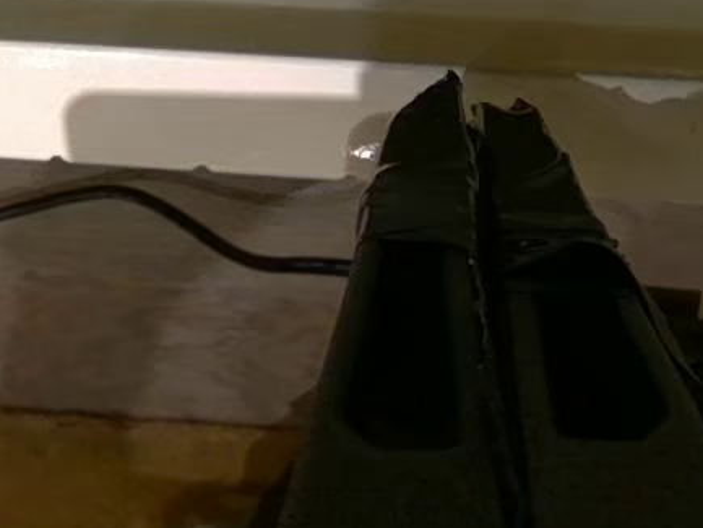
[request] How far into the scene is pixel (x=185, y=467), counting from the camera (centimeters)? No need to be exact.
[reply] around 75 centimeters
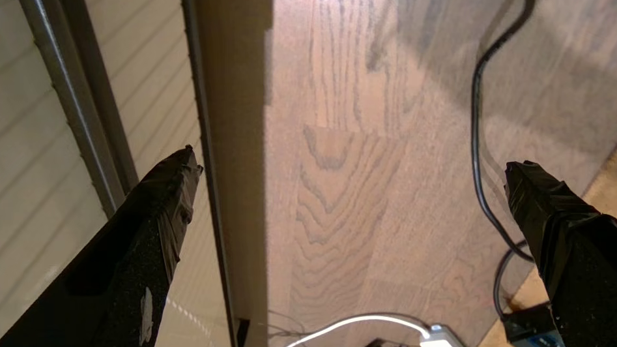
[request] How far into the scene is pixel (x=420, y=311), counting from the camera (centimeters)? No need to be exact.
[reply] around 79 centimeters
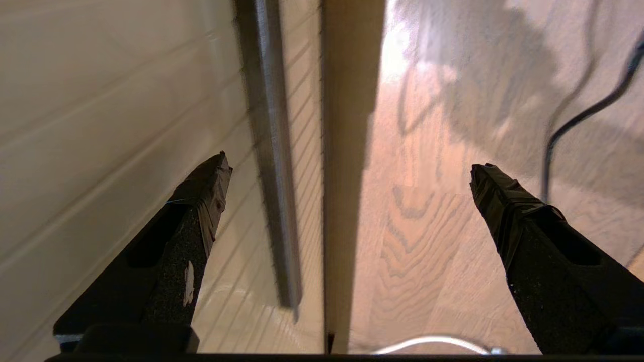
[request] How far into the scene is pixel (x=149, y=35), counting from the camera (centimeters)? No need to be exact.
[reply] around 11 centimeters
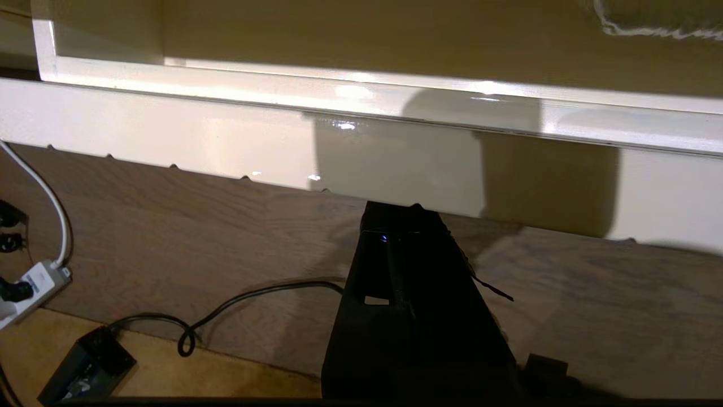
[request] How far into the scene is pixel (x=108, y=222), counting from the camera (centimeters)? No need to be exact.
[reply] around 67 centimeters
